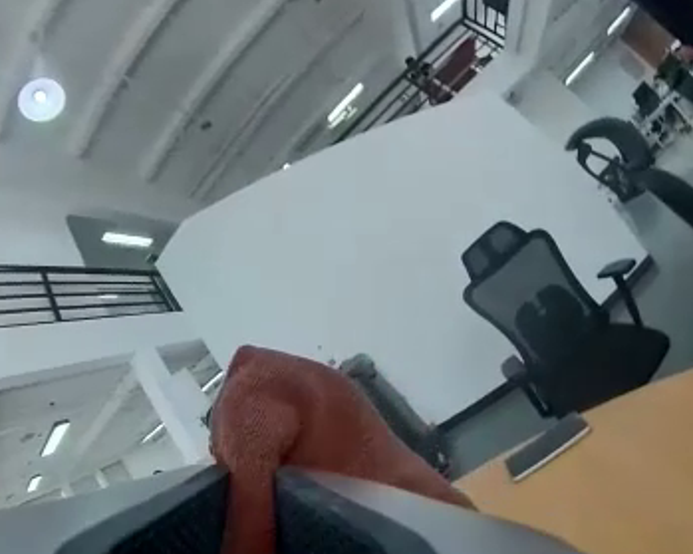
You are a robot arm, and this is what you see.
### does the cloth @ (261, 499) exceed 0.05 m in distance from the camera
Yes.

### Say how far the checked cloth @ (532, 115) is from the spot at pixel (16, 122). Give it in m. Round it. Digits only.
No checked cloth in view.

